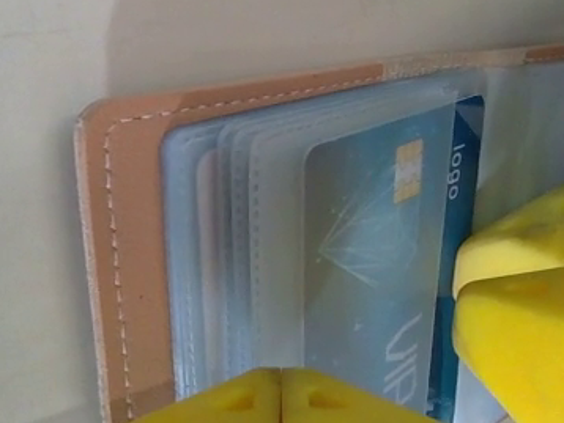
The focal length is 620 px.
How far is point <98, 0> from where the picture was taken (meters)? Round it. Format: JSON
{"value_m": 0.08}
From the camera's point of view, how much farther is point <481, 247> than point <301, 304> (meters)? Round it. Format: JSON
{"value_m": 0.03}
How far from the camera would you say point <471, 419> is (meters)? Round it. Format: JSON
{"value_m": 0.16}
